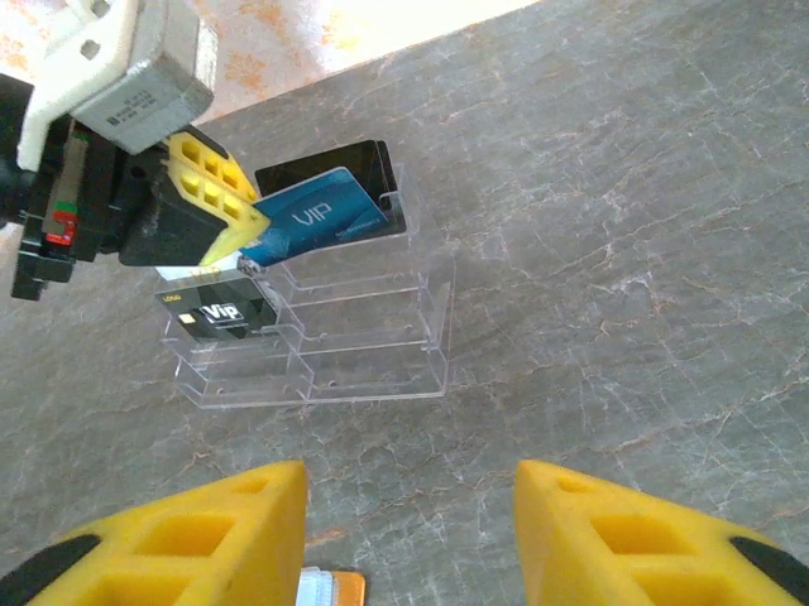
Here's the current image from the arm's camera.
how much do we shift the wrist sideways to center the fingers on the blue card located at column 310, row 215 -> 54 mm to the left
Looking down the gripper's axis, how far ahead of the tips is the blue card located at column 310, row 215? -> Around 191 mm
